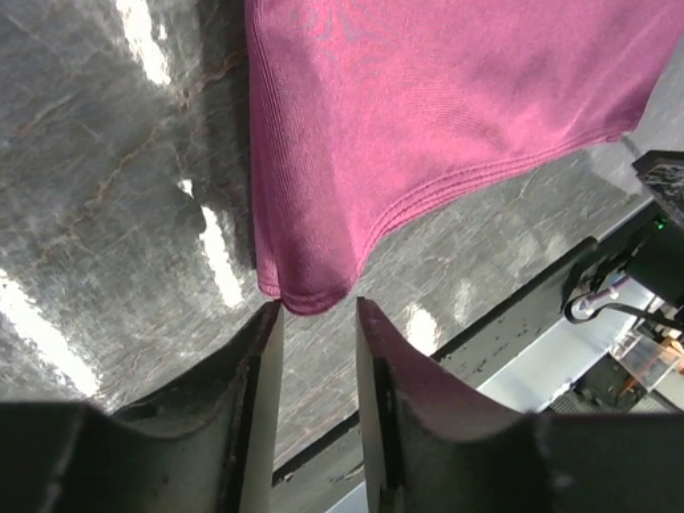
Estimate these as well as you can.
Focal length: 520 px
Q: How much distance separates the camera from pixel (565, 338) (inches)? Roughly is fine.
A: approximately 24 in
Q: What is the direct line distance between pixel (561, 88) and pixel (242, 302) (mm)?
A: approximately 154 mm
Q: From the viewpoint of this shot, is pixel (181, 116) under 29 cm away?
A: yes
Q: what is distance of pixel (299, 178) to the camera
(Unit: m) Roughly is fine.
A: approximately 0.13 m
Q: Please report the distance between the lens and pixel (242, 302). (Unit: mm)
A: approximately 178 mm
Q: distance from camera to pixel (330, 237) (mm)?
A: approximately 149 mm
